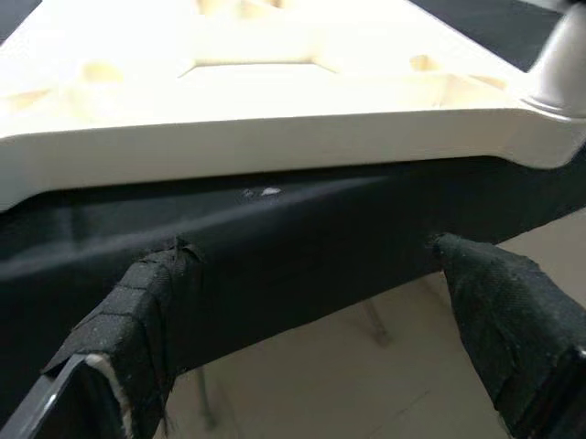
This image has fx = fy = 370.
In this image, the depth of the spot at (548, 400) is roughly 62 millimeters.
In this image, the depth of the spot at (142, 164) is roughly 166 millimeters.
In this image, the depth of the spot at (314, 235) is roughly 180 millimeters.
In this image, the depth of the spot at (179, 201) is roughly 171 millimeters.
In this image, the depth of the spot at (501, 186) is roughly 221 millimeters.
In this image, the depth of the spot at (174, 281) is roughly 83 millimeters.
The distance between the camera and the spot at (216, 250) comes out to 161 millimeters.
